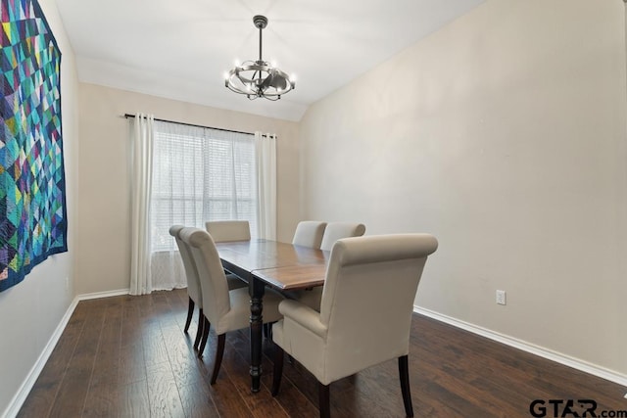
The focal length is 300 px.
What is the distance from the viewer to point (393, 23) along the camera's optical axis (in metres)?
2.81

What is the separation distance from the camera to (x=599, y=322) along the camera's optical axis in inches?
75.2

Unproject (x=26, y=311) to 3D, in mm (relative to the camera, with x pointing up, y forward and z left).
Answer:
(-600, 1747, 1671)

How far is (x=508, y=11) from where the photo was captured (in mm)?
2361

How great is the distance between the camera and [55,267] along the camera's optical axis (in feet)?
7.97

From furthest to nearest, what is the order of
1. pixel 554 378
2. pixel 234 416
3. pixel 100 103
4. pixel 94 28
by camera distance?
1. pixel 100 103
2. pixel 94 28
3. pixel 554 378
4. pixel 234 416

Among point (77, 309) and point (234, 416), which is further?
point (77, 309)

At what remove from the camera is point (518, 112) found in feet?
7.57

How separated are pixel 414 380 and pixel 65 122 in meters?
3.52

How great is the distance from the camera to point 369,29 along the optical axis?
2.90 metres

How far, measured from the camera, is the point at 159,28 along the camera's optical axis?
282cm

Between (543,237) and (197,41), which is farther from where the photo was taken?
(197,41)

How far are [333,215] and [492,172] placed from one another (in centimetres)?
220

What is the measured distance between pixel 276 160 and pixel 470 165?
10.0 ft

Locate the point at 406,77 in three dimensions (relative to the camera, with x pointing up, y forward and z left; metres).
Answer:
(1.41, 3.22, -1.00)

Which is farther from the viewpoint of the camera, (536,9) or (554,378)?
(536,9)

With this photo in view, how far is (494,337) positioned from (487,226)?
2.93 ft

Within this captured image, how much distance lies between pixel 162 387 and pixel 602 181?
2988 millimetres

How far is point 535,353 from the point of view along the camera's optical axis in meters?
2.16

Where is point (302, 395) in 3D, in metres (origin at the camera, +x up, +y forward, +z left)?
(-1.05, 1.68, 0.06)

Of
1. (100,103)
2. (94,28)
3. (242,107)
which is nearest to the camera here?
(94,28)

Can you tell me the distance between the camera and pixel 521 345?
2.25 metres

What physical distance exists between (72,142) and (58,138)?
0.83 m
